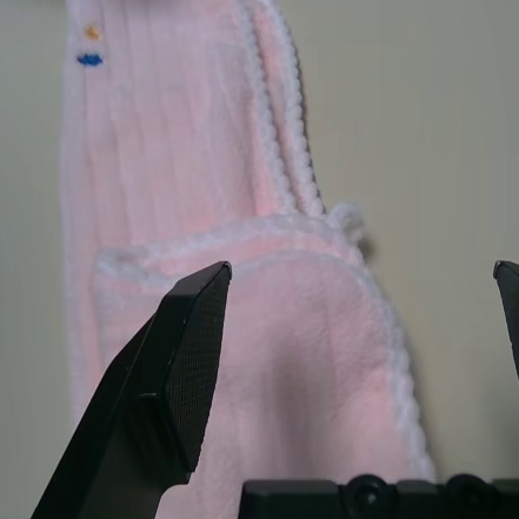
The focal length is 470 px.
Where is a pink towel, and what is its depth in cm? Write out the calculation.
Position in the image: (187, 170)
Opposite edges: (66, 269), (350, 207)
Apparent size = sqrt((350 - 66)^2 + (269 - 207)^2) = 291 px
Actual size: about 14.5 cm
Depth = focal length * actual size / apparent size = 470 * 14.5 / 291 = 23.4 cm
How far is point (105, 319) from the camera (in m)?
0.212
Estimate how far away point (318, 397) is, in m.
0.191
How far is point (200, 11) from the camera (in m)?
0.294
